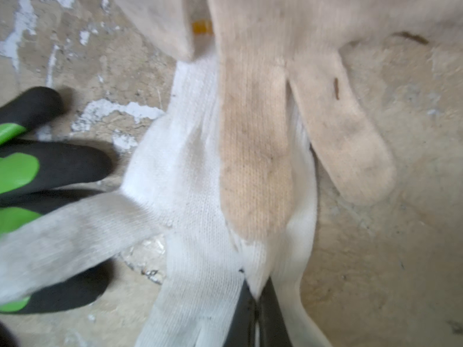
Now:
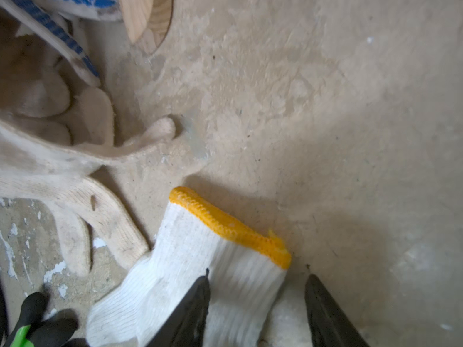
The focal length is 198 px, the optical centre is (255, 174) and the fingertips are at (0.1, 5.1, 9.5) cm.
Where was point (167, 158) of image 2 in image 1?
[438, 114]
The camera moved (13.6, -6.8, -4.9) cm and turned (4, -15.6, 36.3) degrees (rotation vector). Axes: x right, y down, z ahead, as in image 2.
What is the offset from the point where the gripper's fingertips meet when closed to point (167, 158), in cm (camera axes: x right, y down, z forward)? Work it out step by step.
In image 1: (438, 114)
Lens distortion: small
With the camera's turn undone = (438, 114) rotated by (-4, 15.6, -36.3) degrees = (457, -28)
Shift in x = 457 − 167 = 290 px
Pixels from centre = 457 − 255 = 202 px
Depth = (focal length × move right − pixels from centre × move ahead) / shift = (198 × 13.6 − 202 × (-4.9)) / 290 = (2692.8 − (-989.8)) / 290 = 3682.6 / 290 = 12.7 cm
Right of the camera = (x − centre x) × depth / focal length = (167 − 255) × 12.7 / 198 = -5.6 cm
Down from the camera = (y − centre y) × depth / focal length = (158 − 174) × 12.7 / 198 = -1.0 cm
From the fingertips = (right, down, depth) − fingertips = (-5.6, -1.0, 12.7) − (0.1, 5.1, 9.5) = (-5.7, -6.1, 3.2) cm
Between the fingers? no
